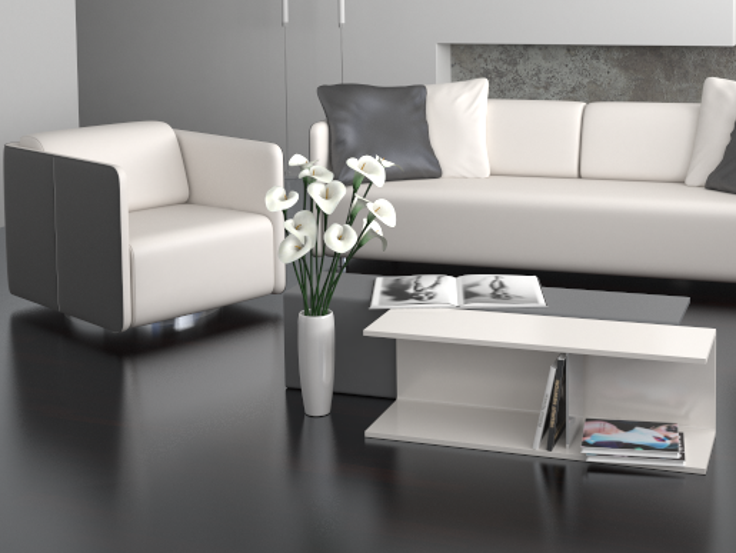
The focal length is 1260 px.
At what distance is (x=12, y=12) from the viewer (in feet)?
22.0

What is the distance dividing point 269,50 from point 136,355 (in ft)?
13.6

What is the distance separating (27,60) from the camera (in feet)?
22.6

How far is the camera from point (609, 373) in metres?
3.78

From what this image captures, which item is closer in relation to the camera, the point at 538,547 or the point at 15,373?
the point at 538,547

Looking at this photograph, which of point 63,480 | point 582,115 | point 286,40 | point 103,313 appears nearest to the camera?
point 63,480

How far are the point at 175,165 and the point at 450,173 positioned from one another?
1.30 metres

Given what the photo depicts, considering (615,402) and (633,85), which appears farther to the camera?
(633,85)

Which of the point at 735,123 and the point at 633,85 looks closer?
the point at 735,123

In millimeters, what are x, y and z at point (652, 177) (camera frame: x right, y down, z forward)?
(1294, -442, 5693)

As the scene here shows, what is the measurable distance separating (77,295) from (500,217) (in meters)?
1.77

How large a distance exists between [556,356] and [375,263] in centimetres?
213

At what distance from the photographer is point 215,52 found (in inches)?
335

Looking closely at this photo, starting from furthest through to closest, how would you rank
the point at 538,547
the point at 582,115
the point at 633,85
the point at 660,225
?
the point at 633,85 > the point at 582,115 > the point at 660,225 > the point at 538,547

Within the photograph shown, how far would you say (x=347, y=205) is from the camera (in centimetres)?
564

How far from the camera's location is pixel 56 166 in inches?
191

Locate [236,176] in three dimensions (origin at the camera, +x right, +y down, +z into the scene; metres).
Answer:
(-0.54, -0.41, 5.19)

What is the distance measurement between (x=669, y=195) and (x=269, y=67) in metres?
3.80

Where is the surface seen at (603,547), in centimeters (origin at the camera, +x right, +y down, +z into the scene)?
(55, 62, 307)

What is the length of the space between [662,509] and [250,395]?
1.45 metres

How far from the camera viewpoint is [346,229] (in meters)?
3.63

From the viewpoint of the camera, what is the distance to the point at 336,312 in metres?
4.09

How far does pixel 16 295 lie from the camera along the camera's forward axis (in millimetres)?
5246
